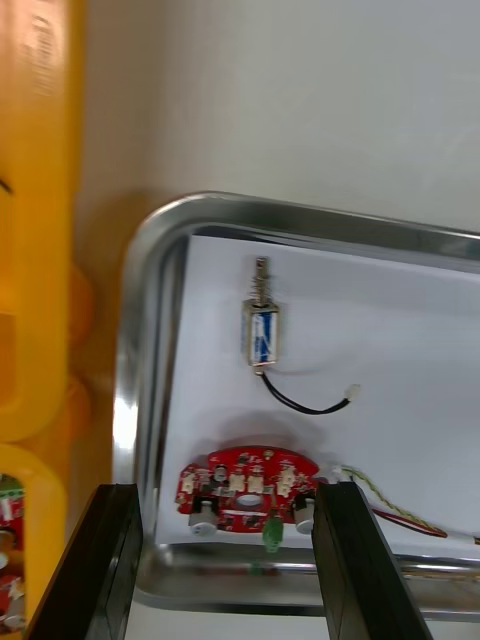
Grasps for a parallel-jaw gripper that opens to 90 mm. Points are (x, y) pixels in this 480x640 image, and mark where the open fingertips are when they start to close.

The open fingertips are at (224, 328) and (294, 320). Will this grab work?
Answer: Yes

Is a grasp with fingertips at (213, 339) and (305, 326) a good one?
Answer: Yes

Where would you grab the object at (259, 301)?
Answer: [[221, 313], [295, 307]]

